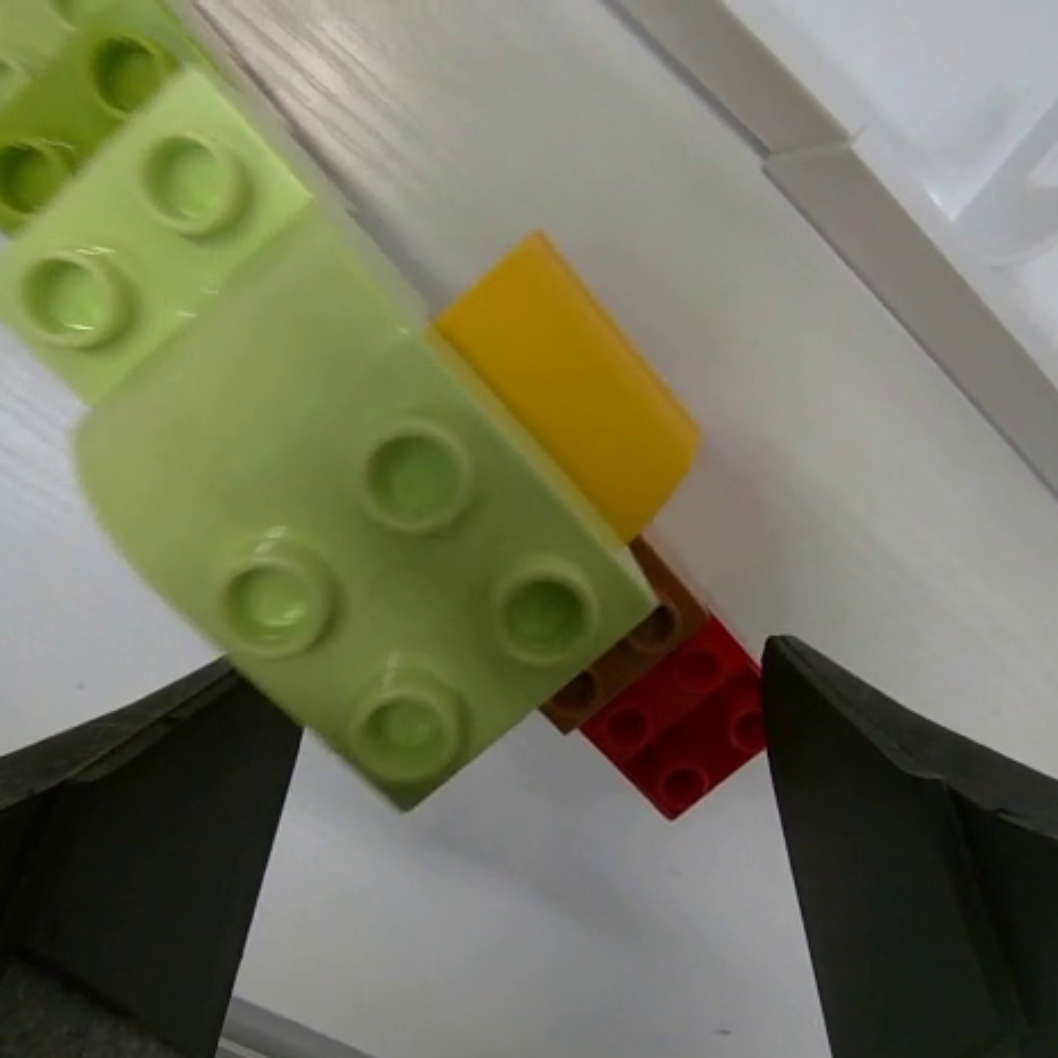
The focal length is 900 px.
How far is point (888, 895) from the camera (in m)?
0.091
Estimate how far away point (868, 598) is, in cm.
22.3
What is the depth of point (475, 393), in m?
0.077
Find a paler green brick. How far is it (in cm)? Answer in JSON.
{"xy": [305, 471], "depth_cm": 7.6}
